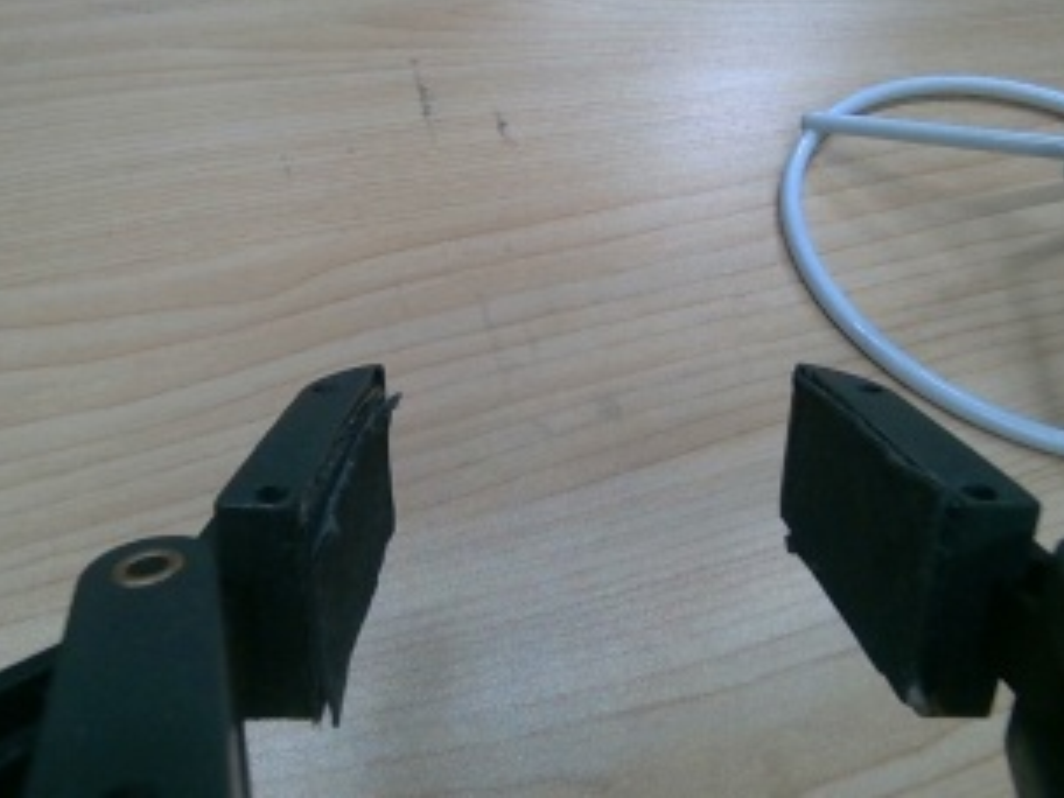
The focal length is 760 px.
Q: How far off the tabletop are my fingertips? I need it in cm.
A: roughly 4.8 cm
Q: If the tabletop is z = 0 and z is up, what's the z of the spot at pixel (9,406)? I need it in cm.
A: roughly 0.0 cm
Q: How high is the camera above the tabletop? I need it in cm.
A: roughly 14.6 cm
